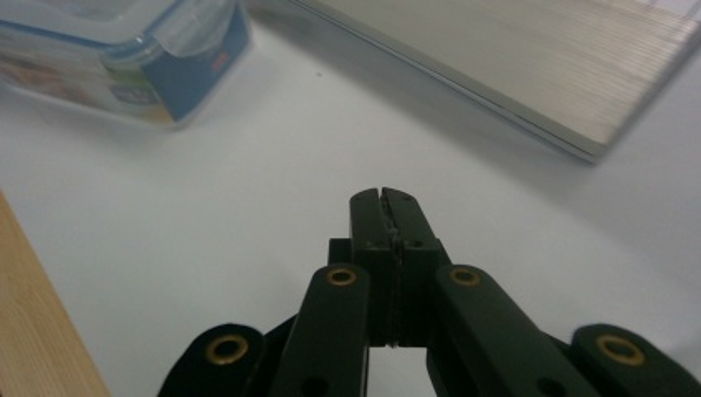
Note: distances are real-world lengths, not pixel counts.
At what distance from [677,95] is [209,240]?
0.308m

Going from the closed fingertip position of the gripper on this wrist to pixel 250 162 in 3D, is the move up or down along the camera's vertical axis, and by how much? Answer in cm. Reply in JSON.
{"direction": "up", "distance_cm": 2.9}

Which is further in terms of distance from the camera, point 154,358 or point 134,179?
point 134,179

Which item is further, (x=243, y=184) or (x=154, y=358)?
(x=243, y=184)

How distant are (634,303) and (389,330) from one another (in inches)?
6.12

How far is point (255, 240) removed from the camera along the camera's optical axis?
0.652 feet

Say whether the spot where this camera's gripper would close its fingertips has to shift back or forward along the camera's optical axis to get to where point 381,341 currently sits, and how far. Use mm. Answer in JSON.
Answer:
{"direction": "back", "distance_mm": 34}

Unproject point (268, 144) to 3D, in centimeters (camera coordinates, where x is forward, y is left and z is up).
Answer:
(23.4, 5.3, 3.5)

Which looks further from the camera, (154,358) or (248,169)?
(248,169)

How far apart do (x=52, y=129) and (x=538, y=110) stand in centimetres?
32.7

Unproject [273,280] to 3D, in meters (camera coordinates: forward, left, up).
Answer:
(0.186, 0.039, -0.043)

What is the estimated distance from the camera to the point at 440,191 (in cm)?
20.8

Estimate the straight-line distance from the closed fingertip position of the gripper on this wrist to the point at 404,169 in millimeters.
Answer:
110

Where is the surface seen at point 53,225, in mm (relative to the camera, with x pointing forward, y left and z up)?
(211, 175, -16)

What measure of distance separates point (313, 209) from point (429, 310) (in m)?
0.136

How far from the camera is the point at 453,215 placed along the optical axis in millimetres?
199

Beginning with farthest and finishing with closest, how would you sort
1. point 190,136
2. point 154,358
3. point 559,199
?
point 190,136 → point 559,199 → point 154,358

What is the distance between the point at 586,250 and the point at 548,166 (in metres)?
0.054

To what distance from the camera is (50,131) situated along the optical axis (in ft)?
0.827

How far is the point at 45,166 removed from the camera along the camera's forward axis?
236mm

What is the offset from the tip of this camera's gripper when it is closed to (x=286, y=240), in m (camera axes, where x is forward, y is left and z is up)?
(0.085, 0.043, -0.017)

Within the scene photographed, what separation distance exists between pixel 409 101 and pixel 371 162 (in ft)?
0.191

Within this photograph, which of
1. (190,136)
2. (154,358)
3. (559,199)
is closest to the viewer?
(154,358)

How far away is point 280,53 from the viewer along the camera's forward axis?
0.283 meters

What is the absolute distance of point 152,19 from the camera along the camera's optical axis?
198mm

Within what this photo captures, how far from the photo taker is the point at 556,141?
216 mm

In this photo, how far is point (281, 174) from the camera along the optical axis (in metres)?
0.221
